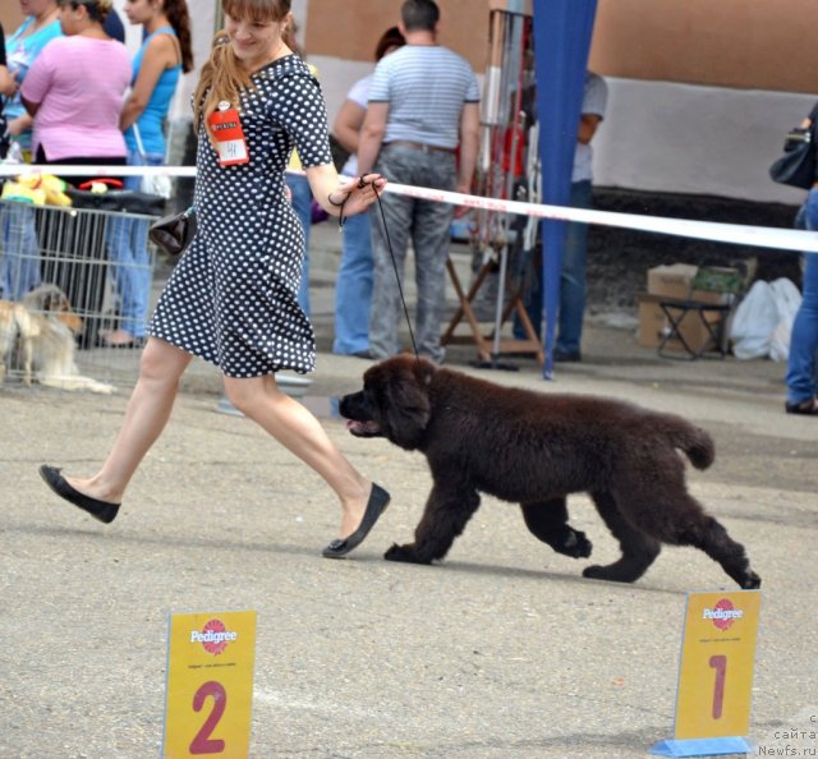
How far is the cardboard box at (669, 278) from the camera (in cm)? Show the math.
Edges: (646, 275), (696, 275)
Real size ~ 36.1 cm
Apparent size = 696 - 646 = 50 px
Focal length ~ 3380 px
Depth = focal length * real size / apparent size = 3380 * 36.1 / 50 = 2440.4 cm
